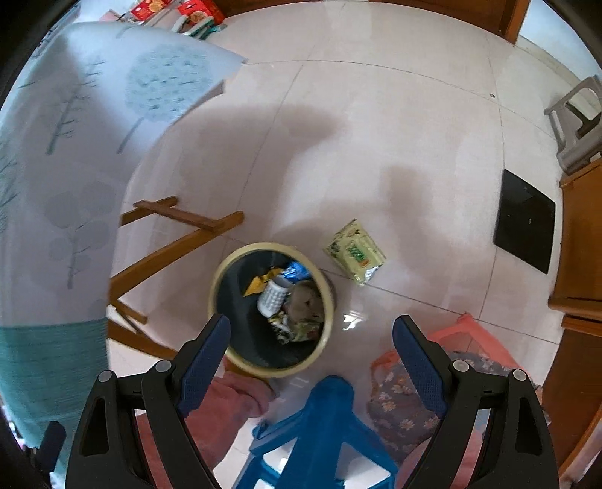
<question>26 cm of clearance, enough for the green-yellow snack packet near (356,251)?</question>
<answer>yes</answer>
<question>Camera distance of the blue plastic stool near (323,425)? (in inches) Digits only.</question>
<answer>16.3</answer>
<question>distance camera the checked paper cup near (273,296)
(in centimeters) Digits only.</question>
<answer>52.4</answer>
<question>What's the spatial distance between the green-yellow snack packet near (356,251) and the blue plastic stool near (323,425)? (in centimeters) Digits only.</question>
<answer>43.4</answer>
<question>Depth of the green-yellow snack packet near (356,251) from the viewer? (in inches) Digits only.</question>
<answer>23.3</answer>
